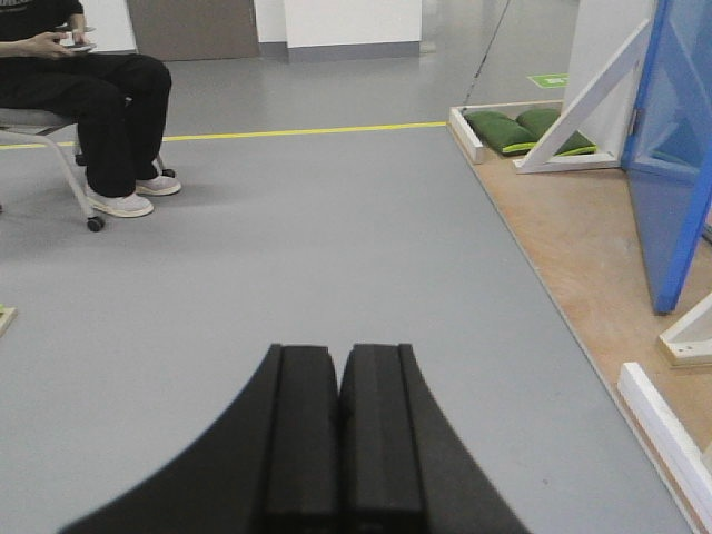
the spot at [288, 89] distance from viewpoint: 3.48 m.
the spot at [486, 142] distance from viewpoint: 2.50 m.
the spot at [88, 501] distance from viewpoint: 1.09 m.
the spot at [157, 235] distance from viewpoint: 1.98 m.
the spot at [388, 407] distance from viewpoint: 0.11 m.
